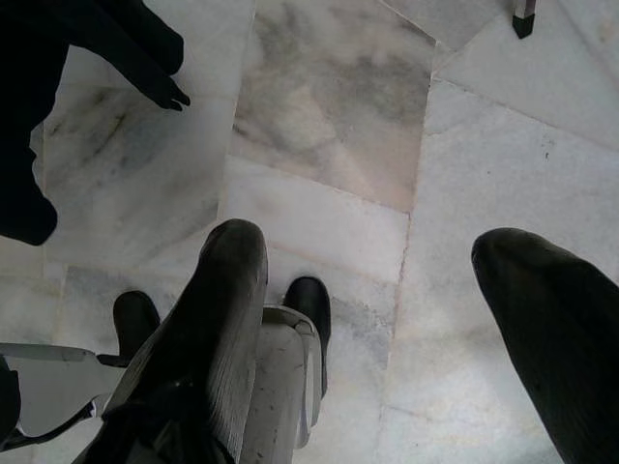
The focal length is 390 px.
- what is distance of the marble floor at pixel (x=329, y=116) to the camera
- About 60.0 centimeters.
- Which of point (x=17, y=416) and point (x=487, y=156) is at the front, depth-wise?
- It's point (x=17, y=416).
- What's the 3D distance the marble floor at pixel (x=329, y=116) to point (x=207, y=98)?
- I get 19.3 centimeters.
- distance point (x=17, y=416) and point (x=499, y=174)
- The distance is about 64.8 centimeters.
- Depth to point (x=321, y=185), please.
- I'd say 59.8 centimeters.
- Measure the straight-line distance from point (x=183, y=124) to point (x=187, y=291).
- Best guess: 58.8 centimeters.
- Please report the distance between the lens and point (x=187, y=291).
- Point (x=187, y=291) sits about 7.2 centimeters away.
